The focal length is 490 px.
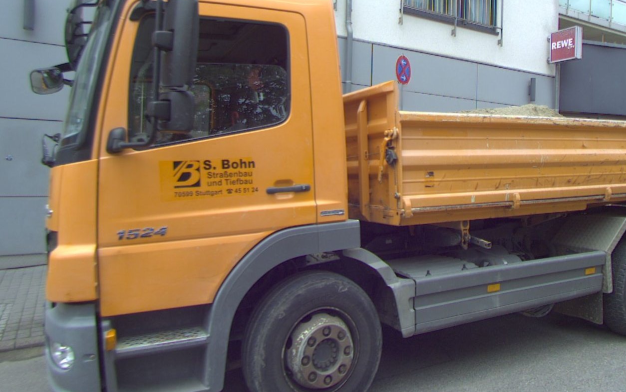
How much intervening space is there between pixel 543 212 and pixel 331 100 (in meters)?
2.34

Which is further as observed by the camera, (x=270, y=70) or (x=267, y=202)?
(x=270, y=70)

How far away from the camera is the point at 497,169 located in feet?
11.2

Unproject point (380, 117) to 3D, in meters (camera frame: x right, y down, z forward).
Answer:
(0.45, -0.50, 3.22)

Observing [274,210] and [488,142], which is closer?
[274,210]

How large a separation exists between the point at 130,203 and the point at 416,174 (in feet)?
5.59

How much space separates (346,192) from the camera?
11.8 feet

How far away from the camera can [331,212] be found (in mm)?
2895

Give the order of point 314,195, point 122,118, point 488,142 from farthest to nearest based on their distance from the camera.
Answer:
point 488,142 → point 314,195 → point 122,118

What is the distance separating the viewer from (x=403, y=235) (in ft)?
12.9

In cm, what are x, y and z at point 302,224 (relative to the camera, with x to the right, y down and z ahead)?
(-5, 16, 287)

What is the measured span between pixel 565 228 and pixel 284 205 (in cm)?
299

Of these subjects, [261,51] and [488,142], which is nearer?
[488,142]

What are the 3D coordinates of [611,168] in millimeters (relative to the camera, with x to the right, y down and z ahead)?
(2528, -221, 3937)

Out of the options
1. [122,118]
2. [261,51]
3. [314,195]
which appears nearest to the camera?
[122,118]

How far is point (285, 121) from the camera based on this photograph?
9.38 feet

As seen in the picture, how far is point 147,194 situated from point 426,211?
1.74m

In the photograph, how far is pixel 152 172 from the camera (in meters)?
2.59

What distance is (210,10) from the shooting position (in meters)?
2.70

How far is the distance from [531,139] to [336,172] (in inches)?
63.7

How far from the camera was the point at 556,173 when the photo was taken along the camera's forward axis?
3659mm

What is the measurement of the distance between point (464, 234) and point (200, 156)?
1911 mm

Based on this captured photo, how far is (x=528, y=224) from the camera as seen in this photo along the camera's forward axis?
4.60 metres
